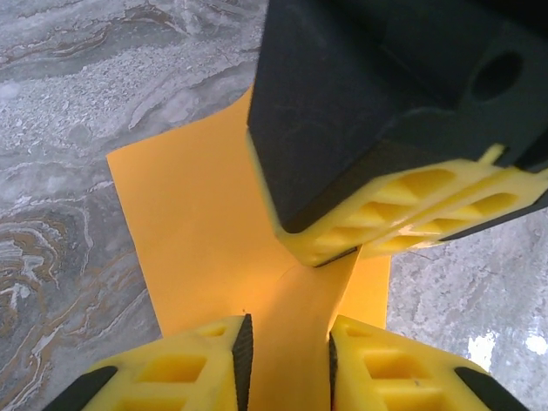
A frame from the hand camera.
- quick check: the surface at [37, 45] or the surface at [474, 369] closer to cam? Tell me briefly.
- Should be the surface at [474, 369].
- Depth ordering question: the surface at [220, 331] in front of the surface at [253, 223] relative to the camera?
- Yes
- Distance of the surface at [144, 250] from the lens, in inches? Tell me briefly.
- Estimated at 5.4 in.
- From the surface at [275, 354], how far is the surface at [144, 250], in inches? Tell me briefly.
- Looks like 2.6 in.
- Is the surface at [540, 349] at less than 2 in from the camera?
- No
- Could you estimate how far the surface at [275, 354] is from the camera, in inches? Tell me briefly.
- About 4.2 in.
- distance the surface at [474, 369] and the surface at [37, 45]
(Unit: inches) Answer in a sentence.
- The distance is about 10.2 in.
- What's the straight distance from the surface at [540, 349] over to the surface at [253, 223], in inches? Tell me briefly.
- About 4.5 in apart.
